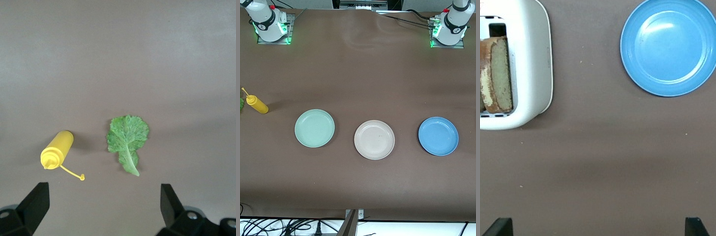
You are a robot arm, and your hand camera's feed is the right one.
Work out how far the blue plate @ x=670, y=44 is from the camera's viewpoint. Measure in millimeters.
572
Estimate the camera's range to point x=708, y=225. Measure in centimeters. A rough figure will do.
66
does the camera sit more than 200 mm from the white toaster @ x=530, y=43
yes
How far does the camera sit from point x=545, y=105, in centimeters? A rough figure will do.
57
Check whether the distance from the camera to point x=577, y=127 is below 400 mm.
no
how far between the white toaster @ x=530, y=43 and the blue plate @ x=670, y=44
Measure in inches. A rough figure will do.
11
